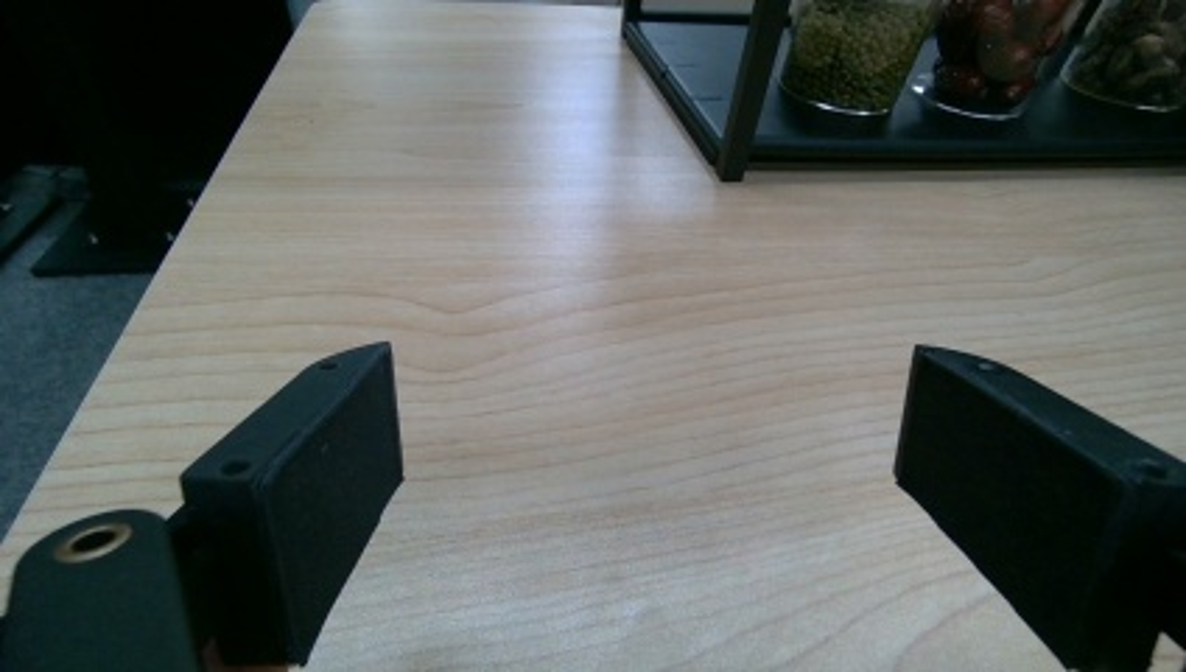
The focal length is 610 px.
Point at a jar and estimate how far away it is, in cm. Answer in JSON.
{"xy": [857, 37], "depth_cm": 28.6}
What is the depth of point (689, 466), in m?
0.151
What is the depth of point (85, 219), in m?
1.212
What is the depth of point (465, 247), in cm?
21.2
